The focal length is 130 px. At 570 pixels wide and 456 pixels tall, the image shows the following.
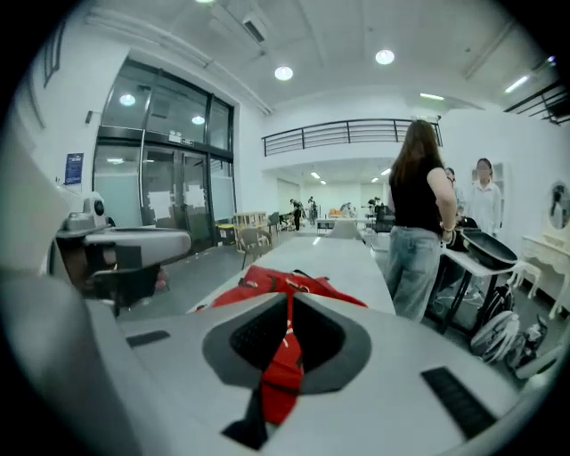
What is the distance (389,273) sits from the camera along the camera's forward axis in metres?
0.748

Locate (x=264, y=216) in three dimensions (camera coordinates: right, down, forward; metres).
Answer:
(-0.584, -0.239, 3.050)

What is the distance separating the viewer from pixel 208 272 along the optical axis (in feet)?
6.651

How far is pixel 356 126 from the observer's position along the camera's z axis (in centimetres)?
331.6

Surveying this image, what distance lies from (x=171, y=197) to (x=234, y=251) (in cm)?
186.9

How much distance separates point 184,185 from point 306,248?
123.96 inches

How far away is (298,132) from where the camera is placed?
399.4 cm

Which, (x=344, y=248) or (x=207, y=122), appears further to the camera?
(x=207, y=122)

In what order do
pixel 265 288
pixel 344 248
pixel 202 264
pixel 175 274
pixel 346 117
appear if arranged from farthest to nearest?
pixel 346 117 > pixel 202 264 > pixel 175 274 > pixel 344 248 > pixel 265 288

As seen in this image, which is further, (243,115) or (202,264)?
(243,115)

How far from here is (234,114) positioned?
11.098 ft

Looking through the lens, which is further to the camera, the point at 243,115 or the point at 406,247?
the point at 243,115

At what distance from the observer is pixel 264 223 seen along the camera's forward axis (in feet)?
9.913

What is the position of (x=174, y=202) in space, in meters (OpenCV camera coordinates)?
(-2.485, -0.528, 2.329)

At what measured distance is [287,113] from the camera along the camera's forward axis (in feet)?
13.046

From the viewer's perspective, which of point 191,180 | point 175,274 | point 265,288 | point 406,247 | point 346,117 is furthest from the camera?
point 346,117

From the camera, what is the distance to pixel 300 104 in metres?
3.747

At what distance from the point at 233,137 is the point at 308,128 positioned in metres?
2.432

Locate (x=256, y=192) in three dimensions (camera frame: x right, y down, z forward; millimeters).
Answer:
(-1162, -1169, 4401)

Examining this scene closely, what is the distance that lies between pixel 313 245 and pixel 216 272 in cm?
187.5

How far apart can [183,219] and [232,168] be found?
2.169 m

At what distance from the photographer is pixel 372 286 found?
17.89 inches

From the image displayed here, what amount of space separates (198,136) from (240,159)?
1.364m
